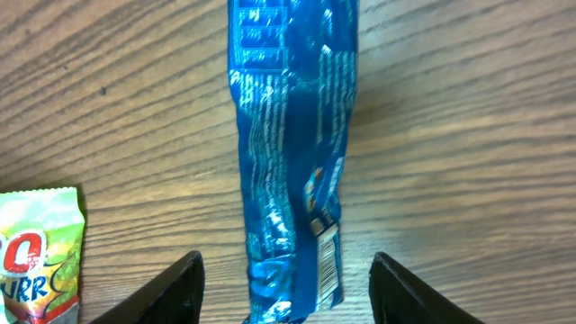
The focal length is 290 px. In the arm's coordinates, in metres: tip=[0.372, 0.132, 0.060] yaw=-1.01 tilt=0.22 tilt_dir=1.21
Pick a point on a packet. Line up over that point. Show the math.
Packet: at (40, 215)
Spot straight below the gripper: (302, 191)
Error right in the image: about -0.157 m
Error up in the image: about -0.021 m
Image right, in the arm's axes = (cos(yaw), sin(yaw)) = (cos(-1.01), sin(-1.01)) = (0.532, -0.847)
Image up, in the arm's axes = (-sin(yaw), cos(yaw)) = (0.847, 0.532)
Move = error right * image right + error up * image up = -0.157 * (0.532, -0.847) + (-0.021) * (0.847, 0.532) = (-0.101, 0.122) m
Target = tip + move = (0.372, 0.132) + (-0.101, 0.122) = (0.271, 0.254) m
Distance to move = sqrt((-0.101)^2 + 0.122^2) = 0.158 m
Lined up before moving (within 0.02 m)? 0.158 >= 0.02, so no
